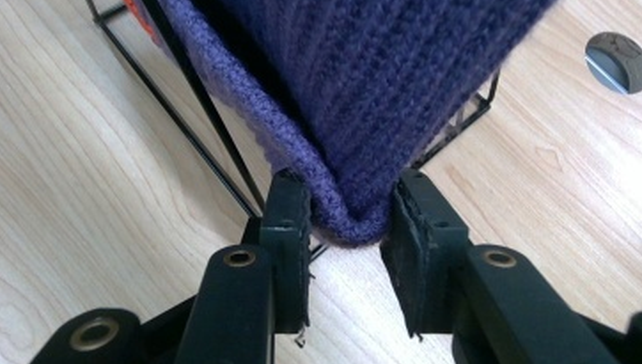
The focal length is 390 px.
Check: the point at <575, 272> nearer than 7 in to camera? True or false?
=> False.
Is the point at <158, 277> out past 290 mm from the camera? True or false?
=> False.
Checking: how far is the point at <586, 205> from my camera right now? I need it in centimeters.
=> 23.6 cm.
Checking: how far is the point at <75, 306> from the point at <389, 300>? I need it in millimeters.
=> 157 mm.
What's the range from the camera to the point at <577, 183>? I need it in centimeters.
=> 23.9 cm.
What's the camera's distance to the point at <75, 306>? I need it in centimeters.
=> 18.6 cm.
